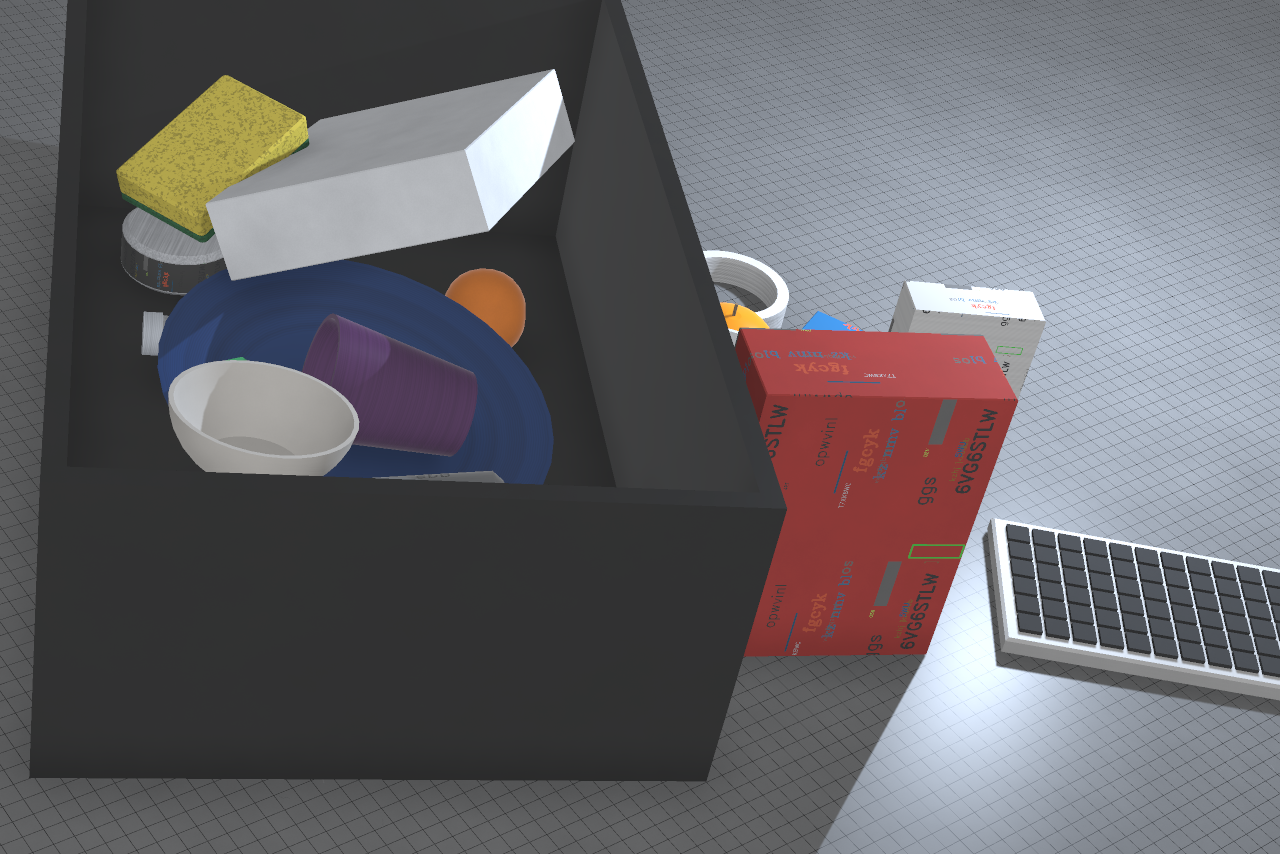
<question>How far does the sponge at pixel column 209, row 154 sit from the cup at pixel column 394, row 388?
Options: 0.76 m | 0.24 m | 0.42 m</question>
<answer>0.24 m</answer>
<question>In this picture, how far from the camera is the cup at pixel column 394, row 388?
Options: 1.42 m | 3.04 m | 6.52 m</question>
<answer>1.42 m</answer>
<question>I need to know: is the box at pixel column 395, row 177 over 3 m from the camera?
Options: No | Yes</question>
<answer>No</answer>
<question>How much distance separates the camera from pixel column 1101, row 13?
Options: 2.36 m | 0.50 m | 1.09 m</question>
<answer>2.36 m</answer>
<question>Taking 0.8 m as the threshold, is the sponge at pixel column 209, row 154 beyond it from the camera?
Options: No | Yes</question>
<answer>Yes</answer>
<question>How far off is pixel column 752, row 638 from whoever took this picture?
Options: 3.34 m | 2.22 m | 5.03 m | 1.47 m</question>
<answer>1.47 m</answer>
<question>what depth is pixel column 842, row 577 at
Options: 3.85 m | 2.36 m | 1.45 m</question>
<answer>1.45 m</answer>
